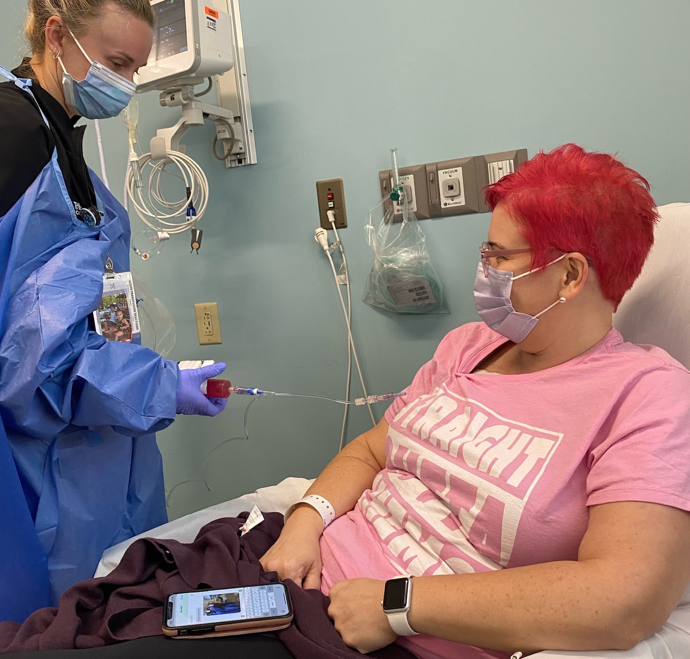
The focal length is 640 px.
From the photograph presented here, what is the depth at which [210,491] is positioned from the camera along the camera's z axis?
89.7 inches

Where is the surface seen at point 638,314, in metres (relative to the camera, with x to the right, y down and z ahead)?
(0.60, -0.03, 1.30)

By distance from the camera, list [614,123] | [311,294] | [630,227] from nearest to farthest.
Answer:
[630,227]
[614,123]
[311,294]

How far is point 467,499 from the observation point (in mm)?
1080

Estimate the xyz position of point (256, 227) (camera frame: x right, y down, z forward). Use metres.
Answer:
(-0.28, -0.32, 2.03)

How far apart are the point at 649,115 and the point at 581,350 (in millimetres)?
745

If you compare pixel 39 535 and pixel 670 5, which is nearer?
pixel 39 535

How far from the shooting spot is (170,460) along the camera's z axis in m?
2.32

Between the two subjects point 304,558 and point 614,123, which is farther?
point 614,123

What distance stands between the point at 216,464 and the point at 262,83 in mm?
1276

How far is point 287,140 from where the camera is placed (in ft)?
6.35

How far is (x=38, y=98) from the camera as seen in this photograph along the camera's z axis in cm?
130

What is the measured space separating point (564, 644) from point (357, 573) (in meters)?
0.38

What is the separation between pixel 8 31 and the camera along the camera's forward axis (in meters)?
2.43

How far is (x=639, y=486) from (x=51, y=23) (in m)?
1.42

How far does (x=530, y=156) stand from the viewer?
167 centimetres

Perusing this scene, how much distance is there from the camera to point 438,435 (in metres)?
1.18

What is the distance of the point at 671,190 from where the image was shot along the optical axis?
1565 mm

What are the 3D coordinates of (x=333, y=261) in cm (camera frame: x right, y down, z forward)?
(-4, -21, 193)

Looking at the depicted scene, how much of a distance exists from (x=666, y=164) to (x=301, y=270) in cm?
104

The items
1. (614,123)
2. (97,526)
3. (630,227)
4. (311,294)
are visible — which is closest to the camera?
(630,227)

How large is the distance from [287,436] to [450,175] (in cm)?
98
